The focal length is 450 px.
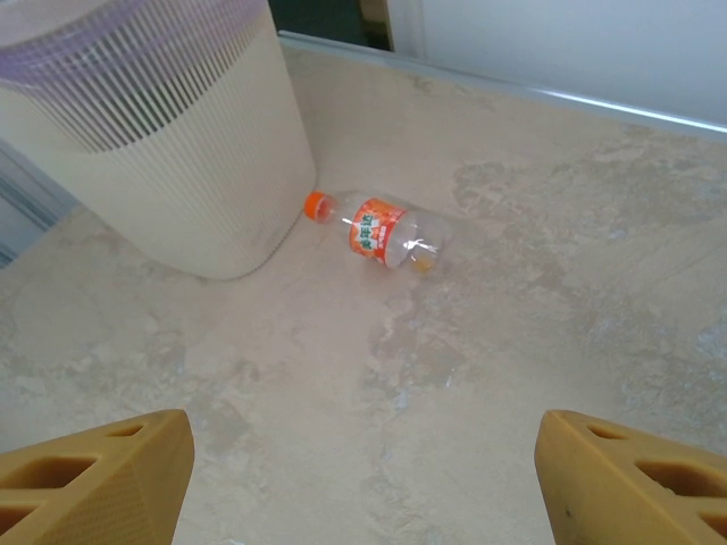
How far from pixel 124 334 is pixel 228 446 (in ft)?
0.61

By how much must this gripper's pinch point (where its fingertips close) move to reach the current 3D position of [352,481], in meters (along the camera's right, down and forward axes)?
(-0.007, 0.133, 0.257)

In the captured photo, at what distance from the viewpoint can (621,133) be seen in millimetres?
491

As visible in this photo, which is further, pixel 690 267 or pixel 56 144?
pixel 690 267

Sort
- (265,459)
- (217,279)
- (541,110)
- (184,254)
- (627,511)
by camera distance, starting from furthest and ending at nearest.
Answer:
(541,110), (217,279), (184,254), (265,459), (627,511)

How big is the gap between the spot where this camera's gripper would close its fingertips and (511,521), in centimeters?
28.4

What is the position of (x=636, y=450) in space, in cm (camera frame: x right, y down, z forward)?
(4.5, 2.9, 7.2)

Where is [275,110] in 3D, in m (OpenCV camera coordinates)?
(-0.077, -0.143, 0.400)

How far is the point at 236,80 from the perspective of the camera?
1.145ft

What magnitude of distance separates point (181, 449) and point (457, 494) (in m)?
0.29

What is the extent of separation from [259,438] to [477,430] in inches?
7.23

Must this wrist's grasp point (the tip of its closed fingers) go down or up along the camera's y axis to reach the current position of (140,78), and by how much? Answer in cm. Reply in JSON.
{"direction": "up", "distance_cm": 15.7}

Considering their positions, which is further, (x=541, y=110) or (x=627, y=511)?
(x=541, y=110)

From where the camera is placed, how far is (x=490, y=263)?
433mm

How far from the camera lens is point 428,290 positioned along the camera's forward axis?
1.416ft

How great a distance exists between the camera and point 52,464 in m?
0.07

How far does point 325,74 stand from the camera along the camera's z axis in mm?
674

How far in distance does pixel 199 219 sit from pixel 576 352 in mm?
341

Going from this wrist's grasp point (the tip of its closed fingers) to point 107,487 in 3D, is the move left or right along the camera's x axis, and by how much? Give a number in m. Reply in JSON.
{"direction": "left", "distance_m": 0.038}

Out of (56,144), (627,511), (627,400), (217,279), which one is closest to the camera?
(627,511)

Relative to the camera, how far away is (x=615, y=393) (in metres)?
0.35

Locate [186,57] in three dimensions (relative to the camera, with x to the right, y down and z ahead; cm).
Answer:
(-11.9, -14.5, 30.3)

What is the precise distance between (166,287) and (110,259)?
10.4 centimetres

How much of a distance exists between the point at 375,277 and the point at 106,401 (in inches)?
11.52

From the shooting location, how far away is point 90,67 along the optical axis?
26.6cm

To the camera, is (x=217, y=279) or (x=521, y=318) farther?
(x=217, y=279)

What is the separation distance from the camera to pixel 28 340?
50.4 cm
